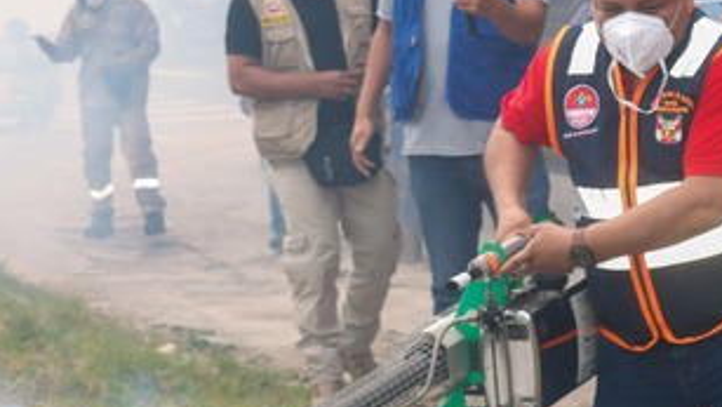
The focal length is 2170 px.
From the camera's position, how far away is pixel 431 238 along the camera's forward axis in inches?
287

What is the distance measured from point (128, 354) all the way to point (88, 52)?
5756 millimetres

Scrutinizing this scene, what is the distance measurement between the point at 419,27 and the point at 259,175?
927cm

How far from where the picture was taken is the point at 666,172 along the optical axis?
445 cm

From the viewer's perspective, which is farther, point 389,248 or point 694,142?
point 389,248

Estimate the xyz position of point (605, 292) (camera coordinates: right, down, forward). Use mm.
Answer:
(517, 189, 4577)

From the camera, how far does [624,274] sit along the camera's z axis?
178 inches

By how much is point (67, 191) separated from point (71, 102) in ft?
40.2

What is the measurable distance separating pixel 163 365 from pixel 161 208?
5352 millimetres

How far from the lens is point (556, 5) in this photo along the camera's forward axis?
1244 cm

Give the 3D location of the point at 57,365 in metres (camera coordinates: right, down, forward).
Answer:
(-1.14, 0.61, 8.19)

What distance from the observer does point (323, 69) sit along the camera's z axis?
7778mm

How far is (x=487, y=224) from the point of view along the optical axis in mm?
12441

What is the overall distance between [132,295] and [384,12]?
4223 millimetres

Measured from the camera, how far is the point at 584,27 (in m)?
4.68

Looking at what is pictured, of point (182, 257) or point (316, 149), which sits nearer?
point (316, 149)

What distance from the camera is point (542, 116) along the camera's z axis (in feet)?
15.6

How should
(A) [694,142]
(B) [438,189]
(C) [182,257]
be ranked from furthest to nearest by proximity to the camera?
(C) [182,257], (B) [438,189], (A) [694,142]

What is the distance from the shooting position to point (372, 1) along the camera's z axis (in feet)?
25.8

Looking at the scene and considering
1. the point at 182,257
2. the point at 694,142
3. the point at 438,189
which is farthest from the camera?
the point at 182,257

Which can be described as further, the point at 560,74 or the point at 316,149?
the point at 316,149

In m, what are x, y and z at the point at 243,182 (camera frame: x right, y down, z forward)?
(-0.89, -0.16, 16.56)

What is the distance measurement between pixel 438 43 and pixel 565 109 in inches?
102
